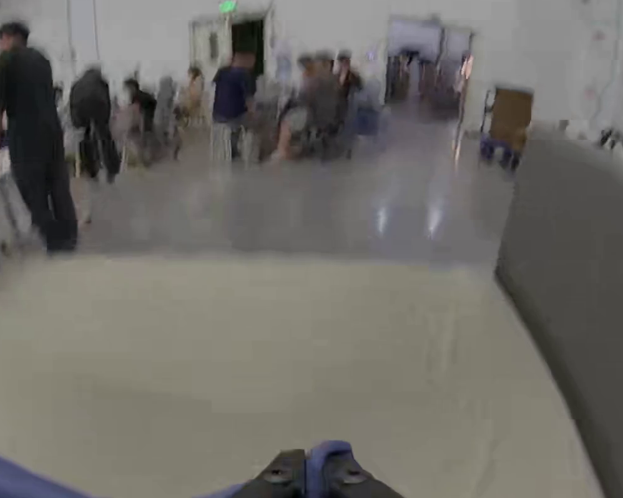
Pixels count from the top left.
### Is the spot at pixel (330, 131) nearer to the point the photo was taken from than the spot at pixel (499, 273)?
no

### Determine whether the spot at pixel (298, 375) or the spot at pixel (274, 327) is closer to the camera.
The closer one is the spot at pixel (298, 375).

### Find the depth of the spot at pixel (475, 342). (Unit: meters)
Roughly 0.818 meters from the viewpoint.

### Is the spot at pixel (269, 208) nearer to the camera than the spot at pixel (316, 404), or the other way round?
The nearer one is the spot at pixel (316, 404).

### From the spot at pixel (274, 327), how far is the spot at pixel (330, 131)? (Unit: meters)
roughly 3.800 meters

